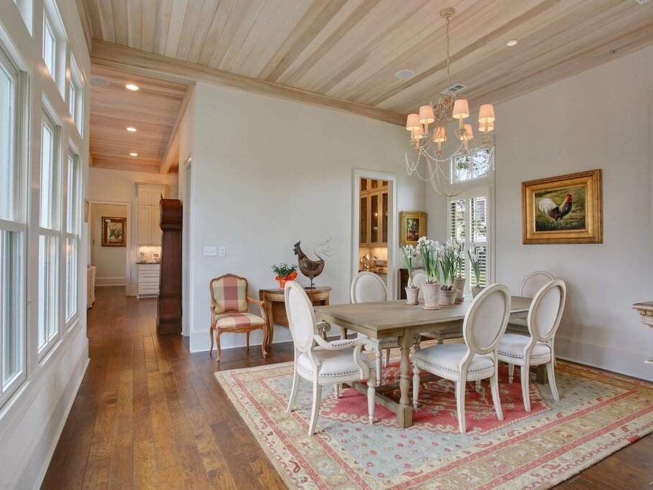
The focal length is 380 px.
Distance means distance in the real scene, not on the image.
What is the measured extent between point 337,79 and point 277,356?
11.3 feet

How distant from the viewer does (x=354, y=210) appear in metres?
5.56

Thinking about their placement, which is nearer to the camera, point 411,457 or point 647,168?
point 411,457

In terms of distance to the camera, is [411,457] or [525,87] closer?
[411,457]

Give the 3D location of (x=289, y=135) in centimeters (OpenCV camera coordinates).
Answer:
(-49, -146, 510)

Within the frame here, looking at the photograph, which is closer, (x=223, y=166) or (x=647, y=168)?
(x=647, y=168)

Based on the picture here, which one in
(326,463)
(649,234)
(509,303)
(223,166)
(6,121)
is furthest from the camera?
(223,166)

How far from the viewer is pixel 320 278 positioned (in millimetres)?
5328

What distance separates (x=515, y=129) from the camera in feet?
16.0

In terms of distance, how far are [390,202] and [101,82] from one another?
4.27 meters

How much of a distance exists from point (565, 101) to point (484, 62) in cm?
105

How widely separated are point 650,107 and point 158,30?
480 centimetres

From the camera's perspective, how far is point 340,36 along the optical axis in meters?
3.76

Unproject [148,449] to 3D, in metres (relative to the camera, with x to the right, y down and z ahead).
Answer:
(-1.06, 1.22, 2.27)

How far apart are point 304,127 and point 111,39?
2365 mm

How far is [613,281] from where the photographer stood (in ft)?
12.7

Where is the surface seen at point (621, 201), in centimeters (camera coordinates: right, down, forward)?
(298, -44, 384)

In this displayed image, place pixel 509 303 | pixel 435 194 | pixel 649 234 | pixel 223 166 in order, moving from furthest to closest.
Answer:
1. pixel 435 194
2. pixel 223 166
3. pixel 649 234
4. pixel 509 303

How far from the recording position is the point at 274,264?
4959 mm

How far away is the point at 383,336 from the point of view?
2.51 m

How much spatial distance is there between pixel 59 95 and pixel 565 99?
4.90 m

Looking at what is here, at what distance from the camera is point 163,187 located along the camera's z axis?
9.72m

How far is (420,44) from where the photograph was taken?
12.8ft
